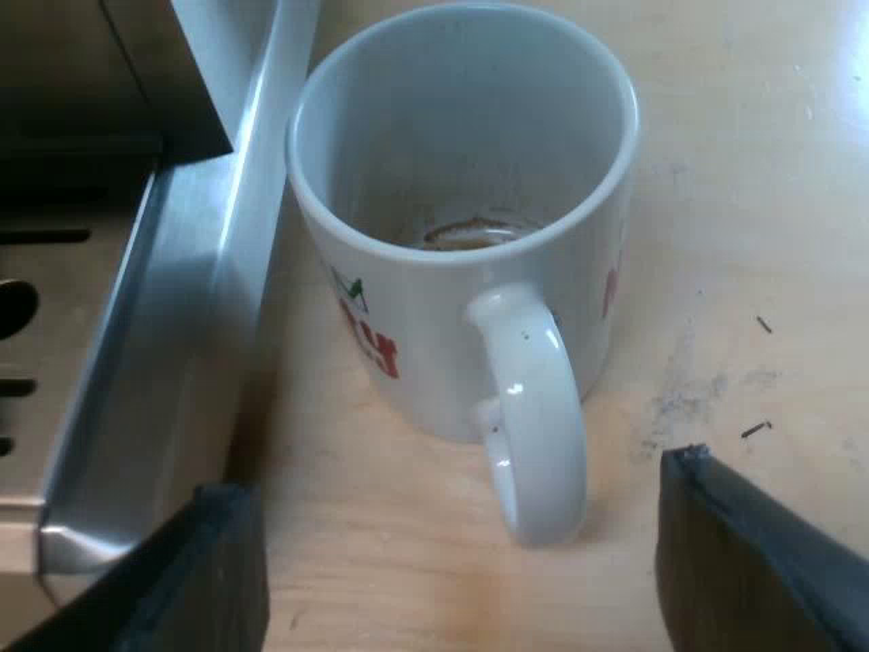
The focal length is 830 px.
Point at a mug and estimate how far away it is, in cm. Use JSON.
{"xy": [463, 257], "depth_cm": 17.3}
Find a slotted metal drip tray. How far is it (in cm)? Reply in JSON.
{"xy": [65, 310], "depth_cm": 22.3}
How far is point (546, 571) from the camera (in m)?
0.233
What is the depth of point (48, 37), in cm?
22.6
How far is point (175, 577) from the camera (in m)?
0.087
